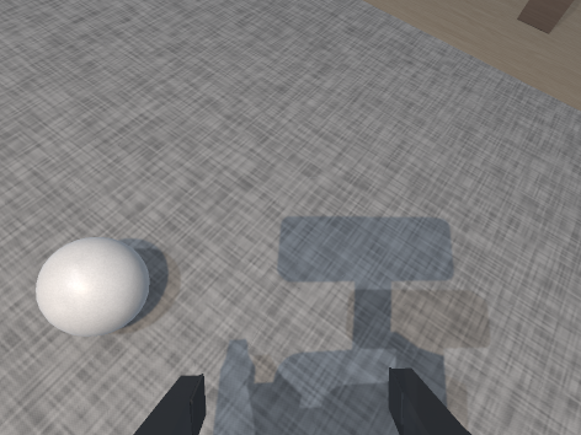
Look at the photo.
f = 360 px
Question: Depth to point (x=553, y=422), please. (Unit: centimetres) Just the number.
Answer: 18.4

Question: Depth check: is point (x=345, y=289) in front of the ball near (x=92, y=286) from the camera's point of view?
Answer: No.

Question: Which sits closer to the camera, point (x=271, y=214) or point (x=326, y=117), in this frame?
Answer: point (x=271, y=214)

